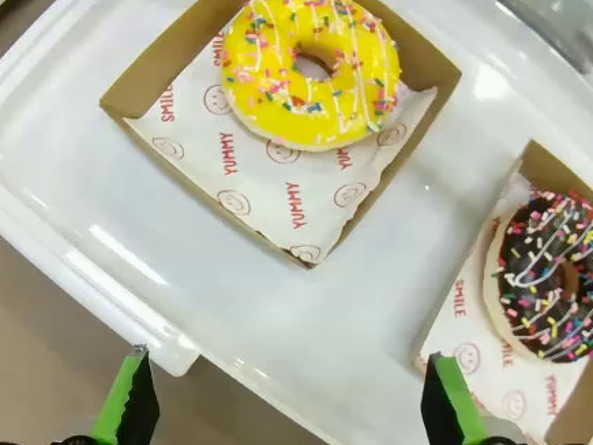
farther from viewpoint pixel (15, 78) vs pixel (441, 378): Pixel (15, 78)
range to pixel (221, 356): 22.9 centimeters
Euclidean pixel (196, 122)–pixel (221, 356): 11.9 centimeters
pixel (273, 317)–pixel (15, 78) distance: 18.5 centimeters
pixel (273, 317) distance to camera: 24.1 centimeters
